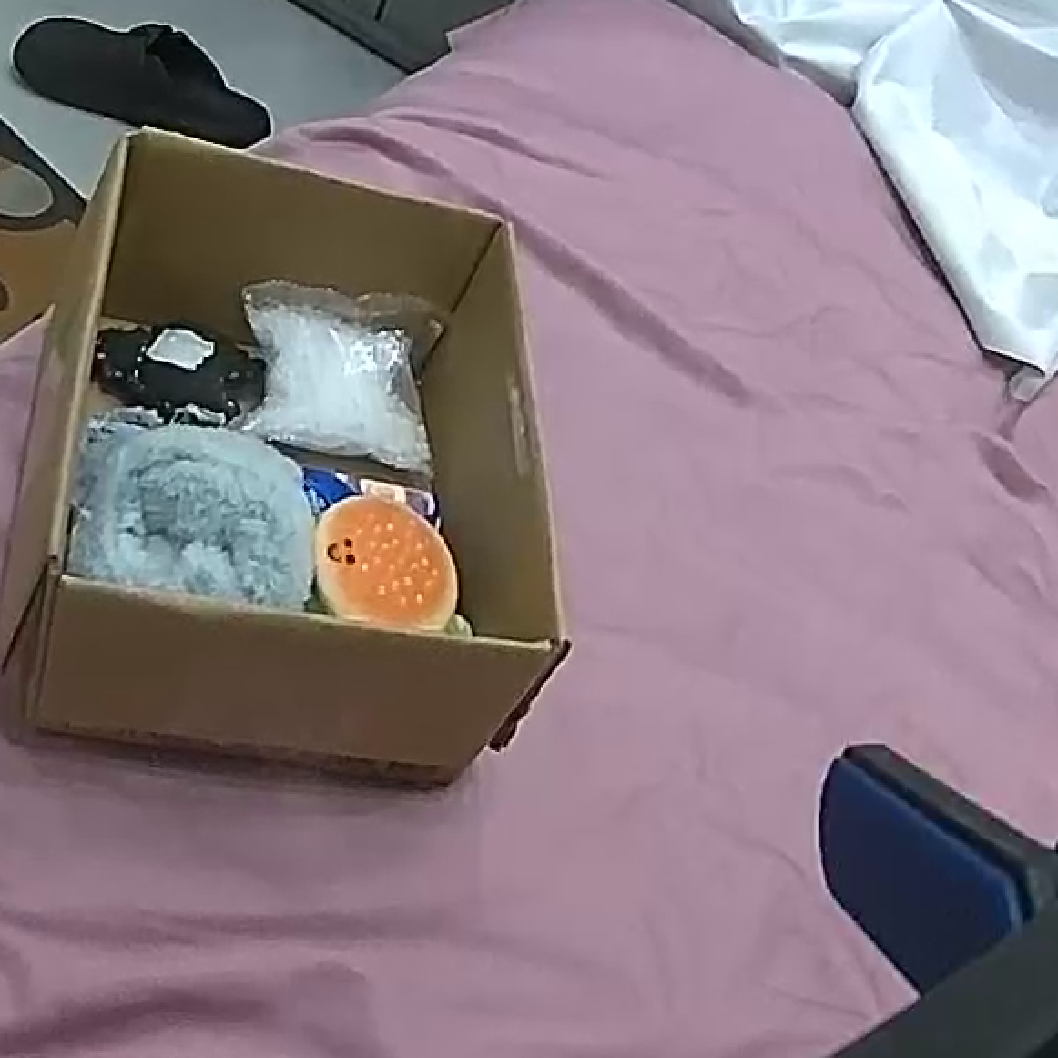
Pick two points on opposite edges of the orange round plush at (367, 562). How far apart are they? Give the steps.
True size ≈ 4.3 cm
Endpoints: (315, 562), (454, 562)
Size in the image = 454 − 315 = 139 px
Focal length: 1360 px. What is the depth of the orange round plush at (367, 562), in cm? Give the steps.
Depth = focal length × true size / size in the image = 1360 × 4.3 / 139 = 42.1 cm
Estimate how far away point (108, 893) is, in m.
0.37
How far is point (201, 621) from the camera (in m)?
0.34
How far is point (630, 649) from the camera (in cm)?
48.6
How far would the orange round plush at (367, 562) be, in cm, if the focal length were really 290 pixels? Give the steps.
Depth = focal length × true size / size in the image = 290 × 4.3 / 139 = 9.0 cm
